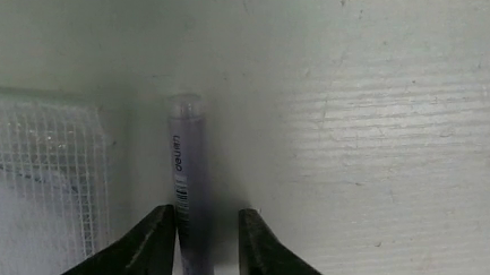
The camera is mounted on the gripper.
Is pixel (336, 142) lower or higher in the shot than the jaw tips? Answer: higher
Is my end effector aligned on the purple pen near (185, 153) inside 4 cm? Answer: yes
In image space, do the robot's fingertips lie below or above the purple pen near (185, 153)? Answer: below
